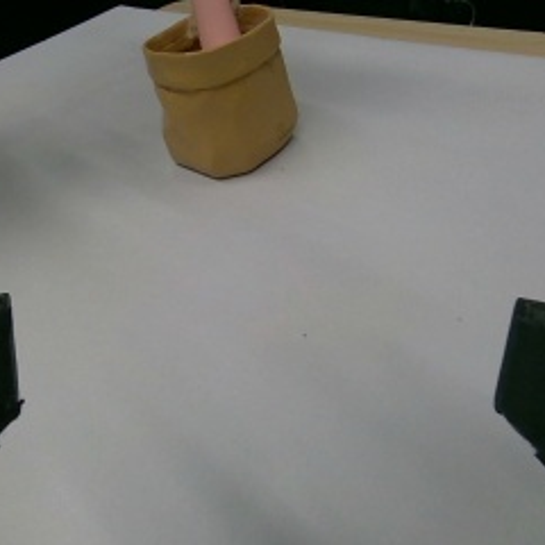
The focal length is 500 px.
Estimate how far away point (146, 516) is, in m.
0.163
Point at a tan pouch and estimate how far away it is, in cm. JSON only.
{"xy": [225, 103], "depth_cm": 26.6}
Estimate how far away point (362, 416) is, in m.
0.174
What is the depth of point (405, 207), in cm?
25.0
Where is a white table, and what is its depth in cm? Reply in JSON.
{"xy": [269, 307], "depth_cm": 21.9}
